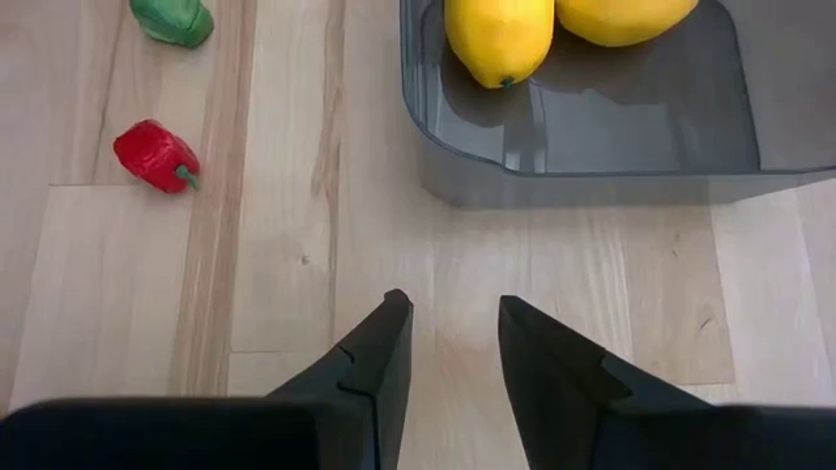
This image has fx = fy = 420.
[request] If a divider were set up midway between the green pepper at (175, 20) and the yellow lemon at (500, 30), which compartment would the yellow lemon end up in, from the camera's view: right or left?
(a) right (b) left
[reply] a
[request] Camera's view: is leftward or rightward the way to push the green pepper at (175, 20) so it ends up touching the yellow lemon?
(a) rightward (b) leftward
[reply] a
